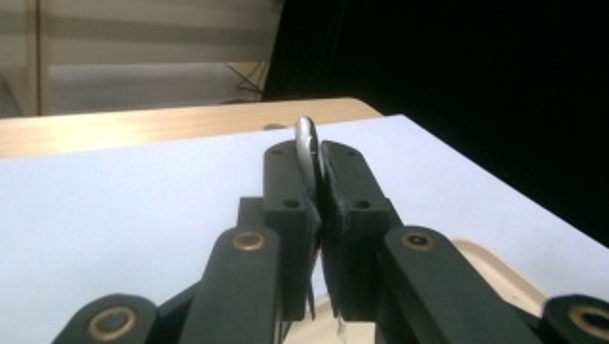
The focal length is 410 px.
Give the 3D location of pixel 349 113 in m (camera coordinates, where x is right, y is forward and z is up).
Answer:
(0.072, 0.681, 0.097)

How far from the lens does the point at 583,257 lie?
50.3cm

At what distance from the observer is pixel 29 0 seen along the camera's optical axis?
3.614 feet

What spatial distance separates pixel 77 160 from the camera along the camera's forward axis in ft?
1.164

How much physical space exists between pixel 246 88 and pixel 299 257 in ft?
6.563

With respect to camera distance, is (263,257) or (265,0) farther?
(265,0)

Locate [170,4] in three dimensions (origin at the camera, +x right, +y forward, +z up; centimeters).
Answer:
(-47.2, 138.8, 58.9)

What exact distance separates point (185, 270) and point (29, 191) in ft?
0.464

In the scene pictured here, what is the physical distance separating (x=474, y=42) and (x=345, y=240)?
1.248m

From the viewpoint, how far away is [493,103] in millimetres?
1158

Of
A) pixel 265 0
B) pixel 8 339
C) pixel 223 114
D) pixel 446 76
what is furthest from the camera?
pixel 265 0

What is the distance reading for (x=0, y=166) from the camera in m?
0.319

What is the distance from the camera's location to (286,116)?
601 mm

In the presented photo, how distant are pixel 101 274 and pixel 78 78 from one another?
160.2 centimetres

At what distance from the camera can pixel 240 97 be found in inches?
76.47

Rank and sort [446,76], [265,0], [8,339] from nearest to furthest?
[8,339], [446,76], [265,0]

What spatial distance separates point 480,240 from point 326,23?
1.104 metres

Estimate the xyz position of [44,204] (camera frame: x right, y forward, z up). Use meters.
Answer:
(-0.200, 0.303, -0.025)

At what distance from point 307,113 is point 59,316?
1.493 feet

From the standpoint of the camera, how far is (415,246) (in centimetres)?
7.3

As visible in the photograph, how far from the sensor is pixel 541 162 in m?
1.084

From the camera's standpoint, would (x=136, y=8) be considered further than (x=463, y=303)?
Yes

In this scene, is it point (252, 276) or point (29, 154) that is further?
point (29, 154)
